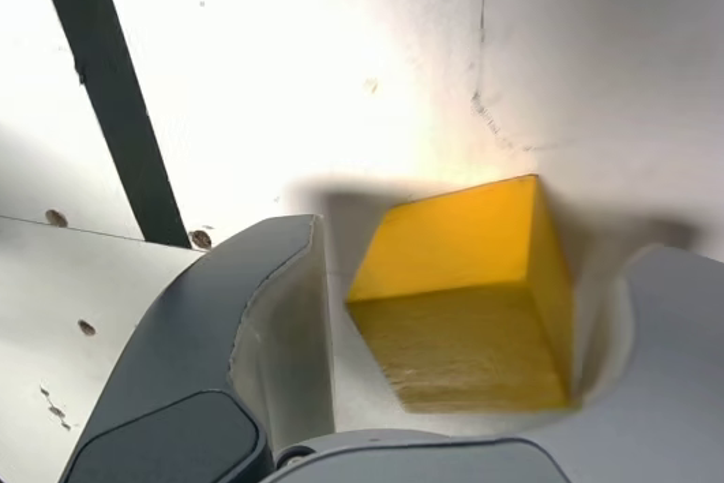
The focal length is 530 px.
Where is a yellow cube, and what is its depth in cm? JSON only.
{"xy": [461, 295], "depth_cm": 10.7}
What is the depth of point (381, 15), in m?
0.116
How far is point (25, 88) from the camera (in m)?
0.166
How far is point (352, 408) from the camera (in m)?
0.217
